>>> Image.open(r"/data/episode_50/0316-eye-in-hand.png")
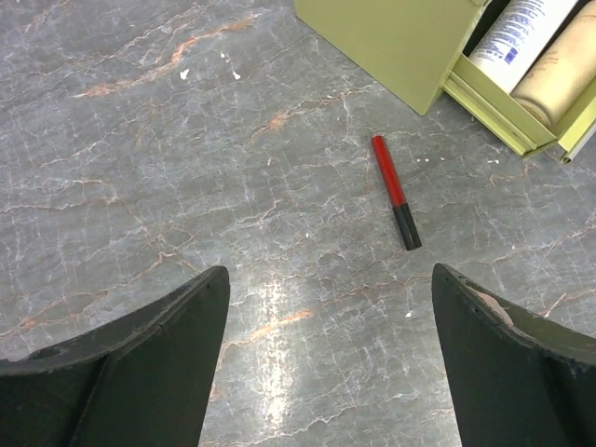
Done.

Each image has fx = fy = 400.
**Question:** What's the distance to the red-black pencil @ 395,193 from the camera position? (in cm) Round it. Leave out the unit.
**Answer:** 33

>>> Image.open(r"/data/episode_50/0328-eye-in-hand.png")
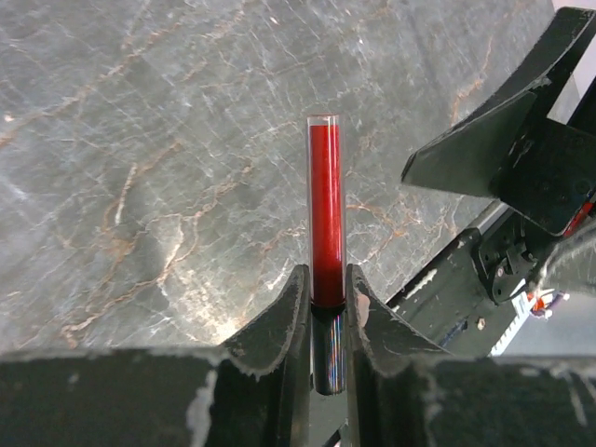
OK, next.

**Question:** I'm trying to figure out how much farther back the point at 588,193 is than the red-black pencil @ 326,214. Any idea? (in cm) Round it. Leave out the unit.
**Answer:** 4

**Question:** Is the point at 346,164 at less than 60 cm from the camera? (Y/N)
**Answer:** Y

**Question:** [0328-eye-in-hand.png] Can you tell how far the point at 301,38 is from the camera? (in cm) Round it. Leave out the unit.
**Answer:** 29

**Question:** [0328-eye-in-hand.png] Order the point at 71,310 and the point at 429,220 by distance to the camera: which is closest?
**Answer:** point at 71,310

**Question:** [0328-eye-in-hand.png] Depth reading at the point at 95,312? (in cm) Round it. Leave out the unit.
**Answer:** 21

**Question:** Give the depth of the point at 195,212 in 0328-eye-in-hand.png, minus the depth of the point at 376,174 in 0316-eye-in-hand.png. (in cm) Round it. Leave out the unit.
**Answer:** -10

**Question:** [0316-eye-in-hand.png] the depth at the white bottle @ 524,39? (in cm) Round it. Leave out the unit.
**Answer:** 28

